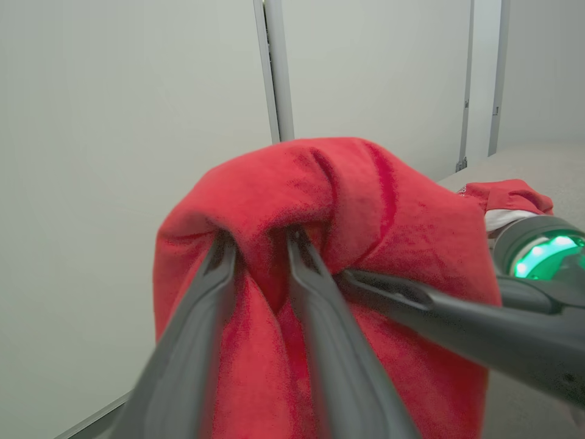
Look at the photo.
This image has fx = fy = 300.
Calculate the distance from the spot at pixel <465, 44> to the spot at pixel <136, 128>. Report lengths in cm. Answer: Around 136.3 cm.
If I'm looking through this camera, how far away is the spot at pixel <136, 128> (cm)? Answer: Around 54.2 cm.
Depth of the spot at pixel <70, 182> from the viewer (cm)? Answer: Around 49.4 cm.
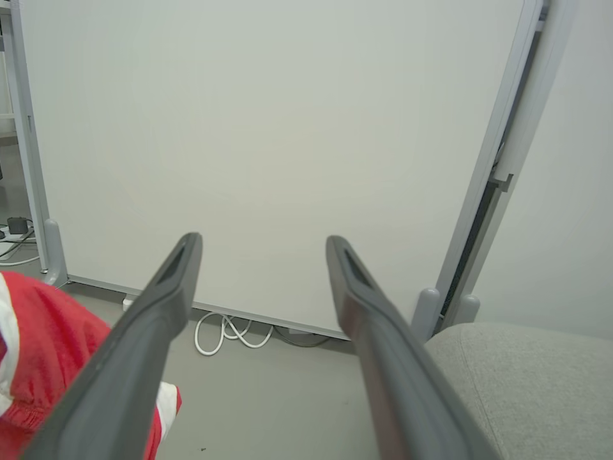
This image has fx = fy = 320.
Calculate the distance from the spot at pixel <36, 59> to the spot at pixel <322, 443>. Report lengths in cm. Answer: Around 100.1 cm.
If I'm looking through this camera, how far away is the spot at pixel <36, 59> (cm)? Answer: Around 59.8 cm.
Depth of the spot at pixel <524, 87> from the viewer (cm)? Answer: Around 56.3 cm.
